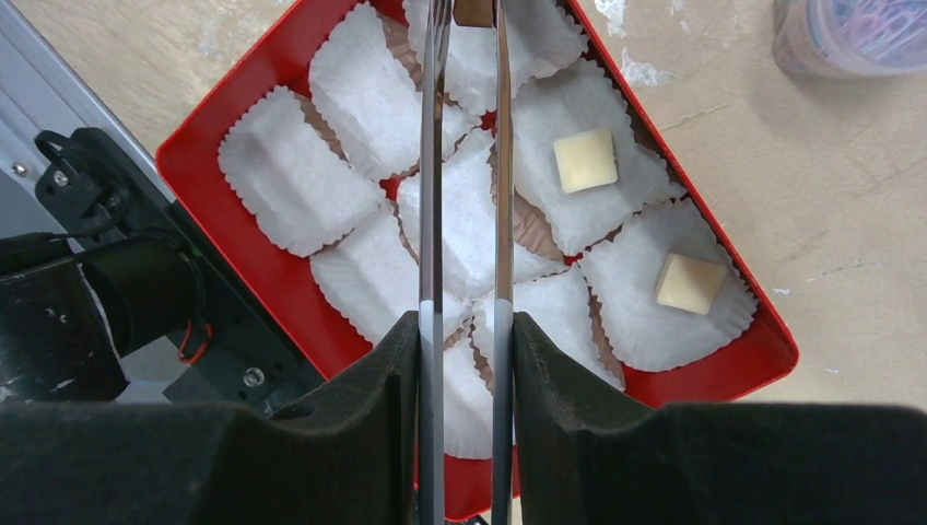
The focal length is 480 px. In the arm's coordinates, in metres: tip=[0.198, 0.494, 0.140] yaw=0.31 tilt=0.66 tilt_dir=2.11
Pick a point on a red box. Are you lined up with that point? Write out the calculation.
Red box: pixel (758, 358)
Where the gripper would land if lowered vertically: (505, 245)
Offset right in the image ≈ 0.122 m
Offset up in the image ≈ -0.043 m
Image right, in the arm's axes = (cos(yaw), sin(yaw)) = (cos(0.31), sin(0.31)) = (0.952, 0.305)
Image up, in the arm's axes = (-sin(yaw), cos(yaw)) = (-0.305, 0.952)
Move = offset right × image right + offset up × image up = 0.122 × (0.952, 0.305) + (-0.043) × (-0.305, 0.952) = (0.129, -0.004) m
New position = tip + move = (0.198, 0.494) + (0.129, -0.004) = (0.327, 0.490) m
Length of the move = √(0.129² + (-0.004)²) = 0.129 m
Lined up (within 0.02 m)? 0.129 ≥ 0.02, so no
